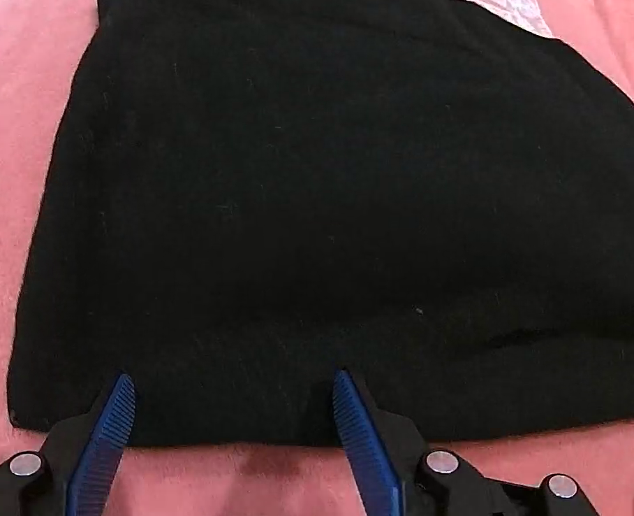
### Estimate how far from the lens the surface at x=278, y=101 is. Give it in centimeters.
16.4 centimeters, roughly.

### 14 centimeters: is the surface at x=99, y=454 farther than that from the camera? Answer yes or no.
no

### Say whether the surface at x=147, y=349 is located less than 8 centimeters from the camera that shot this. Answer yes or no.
no

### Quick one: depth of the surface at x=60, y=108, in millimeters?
Its depth is about 149 millimeters.

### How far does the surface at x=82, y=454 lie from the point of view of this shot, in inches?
I'd estimate 2.9 inches.

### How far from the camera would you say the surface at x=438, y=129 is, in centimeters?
The camera is 17.9 centimeters from the surface at x=438, y=129.

